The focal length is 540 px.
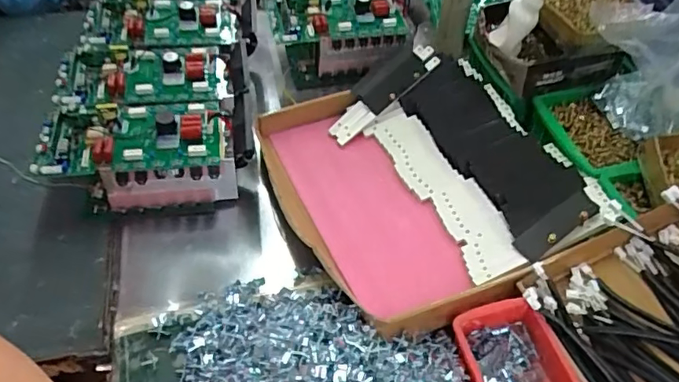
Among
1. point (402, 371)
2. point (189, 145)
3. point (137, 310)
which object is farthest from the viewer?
point (189, 145)

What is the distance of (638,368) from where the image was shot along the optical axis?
0.57 meters

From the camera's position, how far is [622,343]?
59.2 centimetres

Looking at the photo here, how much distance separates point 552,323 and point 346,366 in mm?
234

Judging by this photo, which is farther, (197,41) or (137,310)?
(197,41)

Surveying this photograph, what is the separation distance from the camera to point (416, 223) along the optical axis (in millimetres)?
778

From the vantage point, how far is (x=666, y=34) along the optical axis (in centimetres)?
67.4

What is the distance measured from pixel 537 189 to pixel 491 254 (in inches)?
4.49

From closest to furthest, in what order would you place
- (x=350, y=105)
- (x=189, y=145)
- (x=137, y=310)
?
(x=137, y=310) < (x=189, y=145) < (x=350, y=105)

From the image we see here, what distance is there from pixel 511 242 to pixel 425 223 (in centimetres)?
12.5

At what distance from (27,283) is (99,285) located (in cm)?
11.0

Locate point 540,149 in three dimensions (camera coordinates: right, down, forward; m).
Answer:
(0.304, -0.062, 0.814)

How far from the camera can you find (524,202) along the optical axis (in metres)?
0.73

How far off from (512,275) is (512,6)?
0.47 meters

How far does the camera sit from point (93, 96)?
0.83m

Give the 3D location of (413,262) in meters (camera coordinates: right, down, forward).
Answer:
(0.101, 0.097, 0.732)

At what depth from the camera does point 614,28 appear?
29.98 inches

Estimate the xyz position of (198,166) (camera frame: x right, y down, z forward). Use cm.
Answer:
(-19.9, -3.5, 76.0)

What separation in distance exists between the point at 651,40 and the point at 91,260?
2.636 feet

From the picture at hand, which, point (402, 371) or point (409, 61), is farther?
point (409, 61)

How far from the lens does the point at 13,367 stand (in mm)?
348

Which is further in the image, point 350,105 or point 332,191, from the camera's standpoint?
point 350,105

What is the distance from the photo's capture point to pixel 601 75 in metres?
0.86
